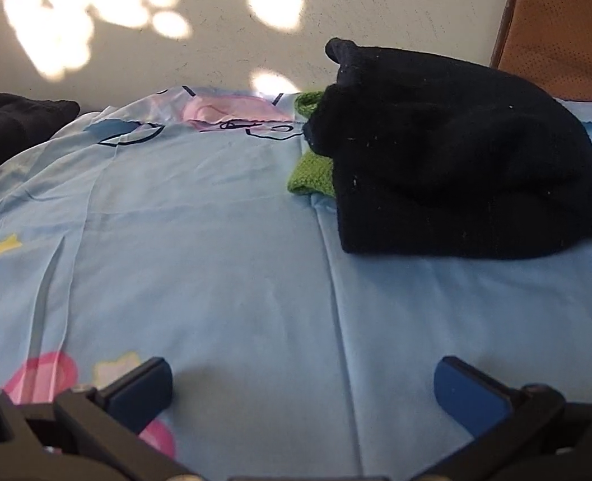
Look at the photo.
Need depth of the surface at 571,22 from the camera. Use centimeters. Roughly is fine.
36 centimeters
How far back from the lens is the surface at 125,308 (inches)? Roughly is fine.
7 inches
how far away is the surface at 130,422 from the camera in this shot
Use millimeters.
103 millimeters
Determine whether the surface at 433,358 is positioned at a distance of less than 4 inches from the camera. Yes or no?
no
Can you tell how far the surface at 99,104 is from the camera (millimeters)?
456 millimeters
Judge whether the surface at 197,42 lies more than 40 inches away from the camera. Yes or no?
no
